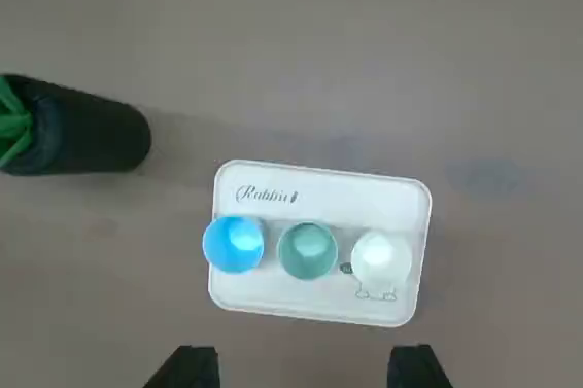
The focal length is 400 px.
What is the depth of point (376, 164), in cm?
56.0
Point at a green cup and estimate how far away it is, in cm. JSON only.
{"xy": [307, 250], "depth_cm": 54.5}
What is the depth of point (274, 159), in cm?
55.9
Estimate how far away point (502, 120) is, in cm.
54.8
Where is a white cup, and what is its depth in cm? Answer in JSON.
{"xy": [381, 258], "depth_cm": 58.3}
